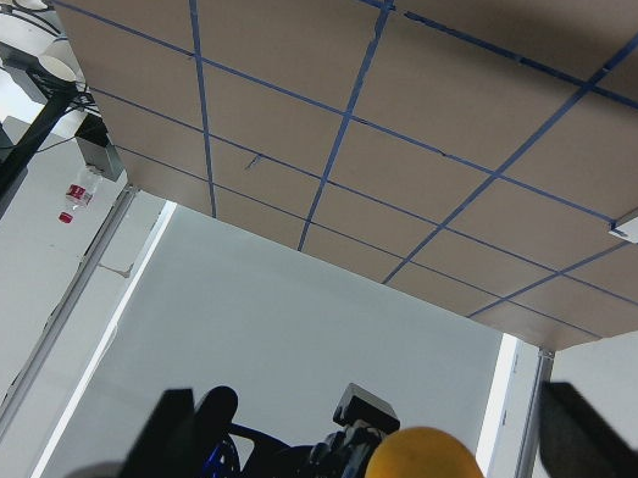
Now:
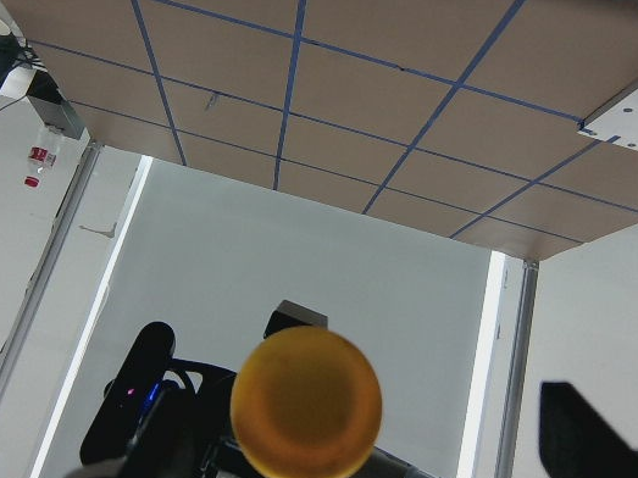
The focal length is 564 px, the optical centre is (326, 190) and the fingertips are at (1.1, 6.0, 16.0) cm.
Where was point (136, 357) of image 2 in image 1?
[202, 418]
